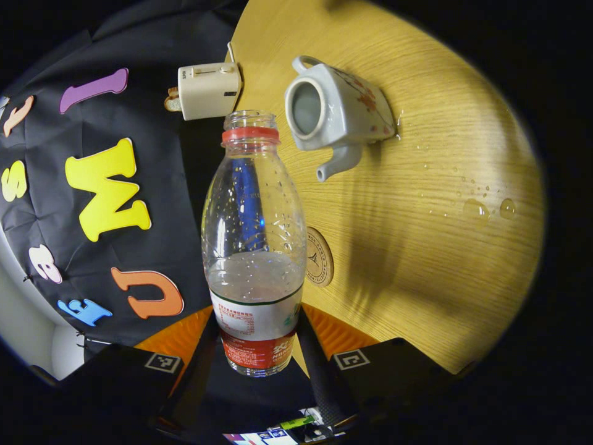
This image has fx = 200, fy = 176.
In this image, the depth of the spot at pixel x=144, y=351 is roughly 5 cm.
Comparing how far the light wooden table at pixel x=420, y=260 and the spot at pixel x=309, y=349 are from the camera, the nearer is the spot at pixel x=309, y=349.
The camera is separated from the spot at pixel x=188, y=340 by 8 cm.
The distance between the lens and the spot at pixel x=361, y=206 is 21 cm.
